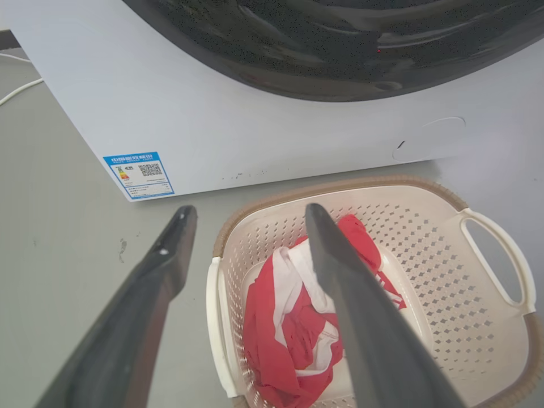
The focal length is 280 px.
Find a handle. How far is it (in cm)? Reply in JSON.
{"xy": [526, 305], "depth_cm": 25.3}
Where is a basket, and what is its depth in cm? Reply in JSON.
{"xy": [476, 327], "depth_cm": 30.3}
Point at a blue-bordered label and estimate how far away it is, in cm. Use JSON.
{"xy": [138, 170], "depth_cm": 38.6}
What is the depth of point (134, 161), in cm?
36.9
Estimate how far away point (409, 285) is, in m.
0.398
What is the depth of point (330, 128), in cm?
38.6
